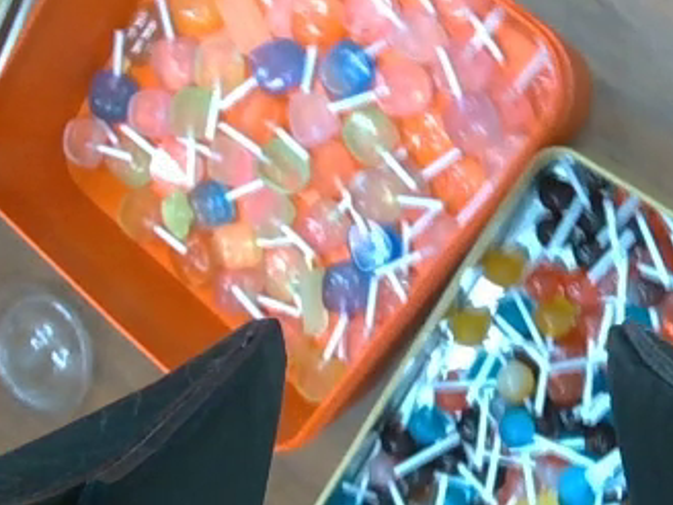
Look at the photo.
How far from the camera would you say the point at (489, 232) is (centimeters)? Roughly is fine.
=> Depth: 26 cm.
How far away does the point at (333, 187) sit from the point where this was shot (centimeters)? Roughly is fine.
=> About 33 cm from the camera.
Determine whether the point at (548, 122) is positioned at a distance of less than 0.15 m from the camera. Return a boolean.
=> false
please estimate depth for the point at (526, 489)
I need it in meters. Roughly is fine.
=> Its depth is about 0.30 m.
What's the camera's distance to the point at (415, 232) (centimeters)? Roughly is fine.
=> Approximately 32 cm.
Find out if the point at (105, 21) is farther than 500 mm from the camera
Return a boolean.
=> false
